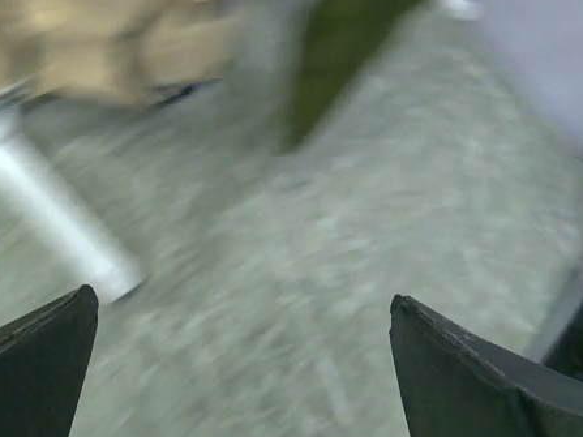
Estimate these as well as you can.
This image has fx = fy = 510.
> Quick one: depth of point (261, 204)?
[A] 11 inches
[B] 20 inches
[B] 20 inches
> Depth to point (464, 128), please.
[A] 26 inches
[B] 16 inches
[A] 26 inches
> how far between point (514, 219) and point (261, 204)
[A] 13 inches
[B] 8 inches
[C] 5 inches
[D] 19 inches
[A] 13 inches
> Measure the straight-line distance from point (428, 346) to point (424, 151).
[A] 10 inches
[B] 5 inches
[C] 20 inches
[C] 20 inches
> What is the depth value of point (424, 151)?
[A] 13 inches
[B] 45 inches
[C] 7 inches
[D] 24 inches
[D] 24 inches
